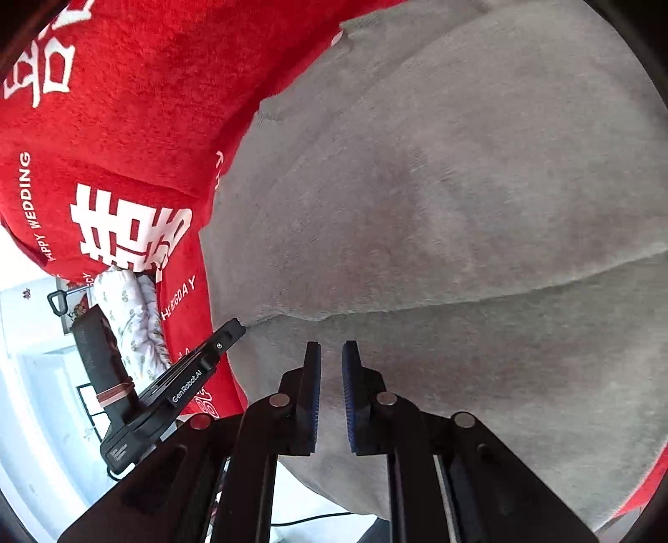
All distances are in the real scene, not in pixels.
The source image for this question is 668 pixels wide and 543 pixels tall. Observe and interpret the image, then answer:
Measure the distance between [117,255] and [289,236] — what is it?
24.25 inches

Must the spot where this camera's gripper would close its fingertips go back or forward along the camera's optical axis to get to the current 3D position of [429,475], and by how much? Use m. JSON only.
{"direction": "back", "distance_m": 0.083}

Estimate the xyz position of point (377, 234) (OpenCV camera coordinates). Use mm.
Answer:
(29, -28, 145)

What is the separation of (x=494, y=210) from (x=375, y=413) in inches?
4.13

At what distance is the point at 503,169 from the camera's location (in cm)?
9.5

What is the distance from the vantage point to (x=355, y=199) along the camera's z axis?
0.154m

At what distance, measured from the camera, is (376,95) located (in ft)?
0.446

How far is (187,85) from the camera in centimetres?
16.9

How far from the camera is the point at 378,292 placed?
14.5 centimetres

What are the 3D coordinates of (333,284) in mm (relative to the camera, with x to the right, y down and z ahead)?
(4, 1, 166)

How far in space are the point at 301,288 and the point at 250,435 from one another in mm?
132

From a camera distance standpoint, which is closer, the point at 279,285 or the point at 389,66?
the point at 389,66

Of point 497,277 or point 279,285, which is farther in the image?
point 279,285

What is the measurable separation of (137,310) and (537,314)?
0.840 metres

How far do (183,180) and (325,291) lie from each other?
1.163 feet

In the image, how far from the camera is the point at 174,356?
638 mm

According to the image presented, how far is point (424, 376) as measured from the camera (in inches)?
5.26

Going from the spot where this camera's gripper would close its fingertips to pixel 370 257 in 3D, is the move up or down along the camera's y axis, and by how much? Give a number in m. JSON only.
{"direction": "up", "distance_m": 0.051}

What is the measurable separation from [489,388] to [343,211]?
0.449 feet

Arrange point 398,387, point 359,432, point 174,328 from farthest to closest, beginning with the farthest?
point 174,328 → point 398,387 → point 359,432

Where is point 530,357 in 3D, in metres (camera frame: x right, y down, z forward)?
(0.100, 0.037, 0.092)

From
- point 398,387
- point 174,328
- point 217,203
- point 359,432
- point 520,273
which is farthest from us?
point 174,328

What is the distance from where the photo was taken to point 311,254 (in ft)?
0.590

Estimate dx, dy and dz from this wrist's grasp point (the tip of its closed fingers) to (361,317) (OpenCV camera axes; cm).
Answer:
(2.1, -1.4, 3.5)

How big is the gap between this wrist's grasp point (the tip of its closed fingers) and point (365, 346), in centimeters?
4.0

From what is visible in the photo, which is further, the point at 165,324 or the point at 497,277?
the point at 165,324

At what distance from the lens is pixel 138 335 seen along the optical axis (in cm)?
60.4
